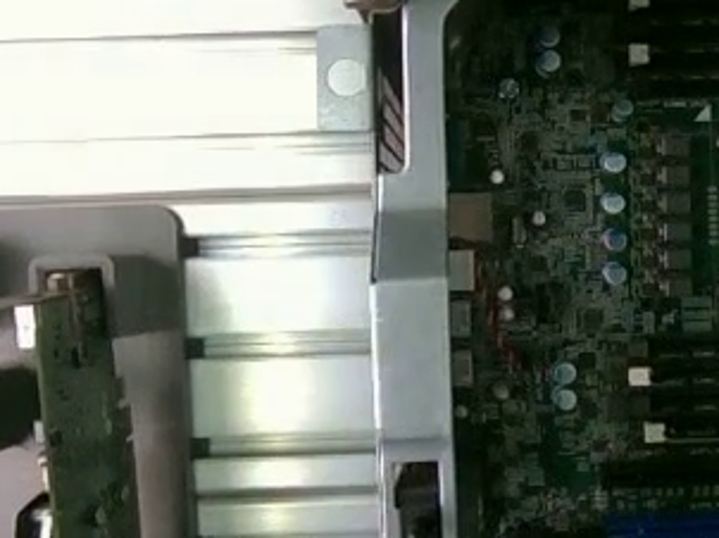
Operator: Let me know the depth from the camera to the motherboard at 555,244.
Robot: 345 millimetres
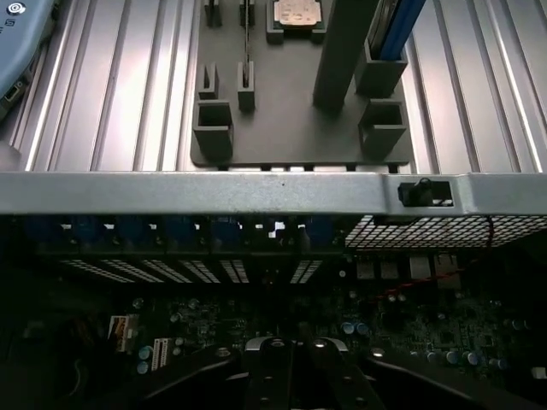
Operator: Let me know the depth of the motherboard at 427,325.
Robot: 249 millimetres
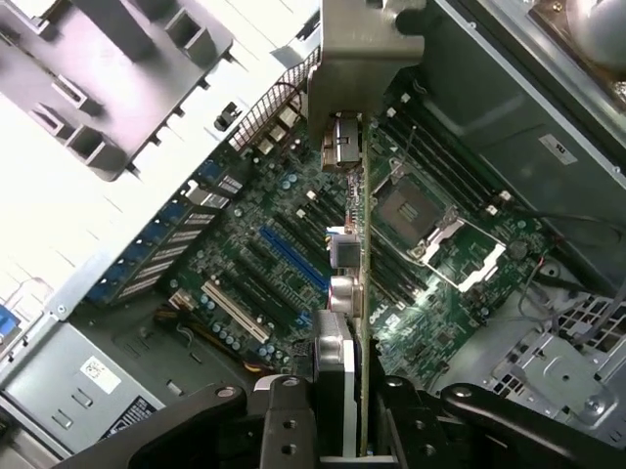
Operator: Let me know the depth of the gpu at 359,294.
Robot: 132 millimetres
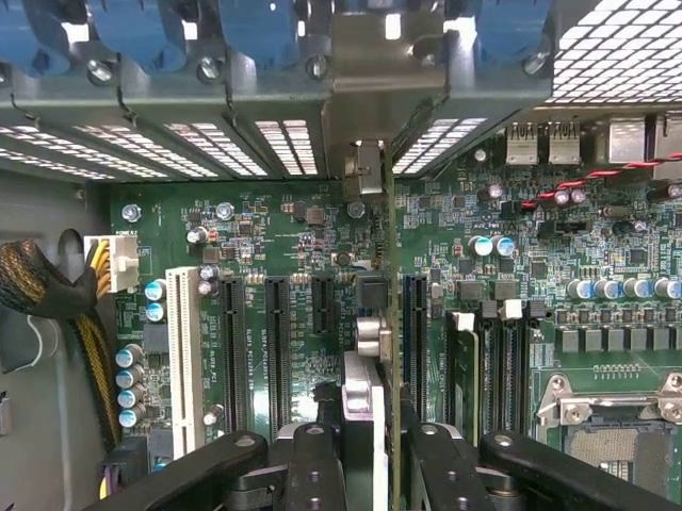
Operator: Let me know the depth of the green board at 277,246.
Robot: 189 millimetres
